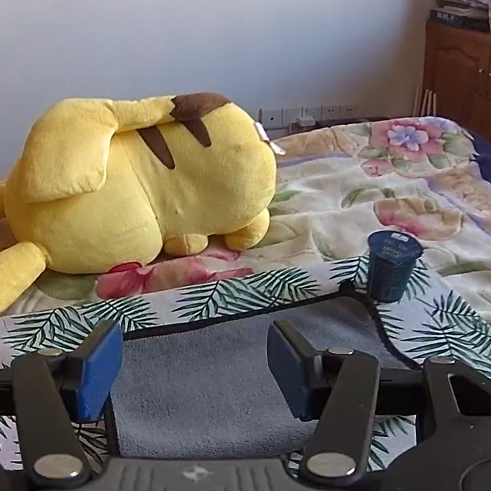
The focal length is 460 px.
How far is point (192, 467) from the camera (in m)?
0.060
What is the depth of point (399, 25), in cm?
162.3
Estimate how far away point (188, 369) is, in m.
0.433
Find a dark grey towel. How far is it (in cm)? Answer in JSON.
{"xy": [192, 394], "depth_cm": 40.0}
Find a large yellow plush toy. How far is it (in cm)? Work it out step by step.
Position in the image: (108, 184)
Edges: (69, 99), (115, 265)
Apparent span = sqrt((115 - 69)**2 + (265 - 99)**2) = 172 px
Physical span ~ 22.9 cm
Depth = focal length * physical span / apparent span = 460 * 22.9 / 172 = 61.2 cm
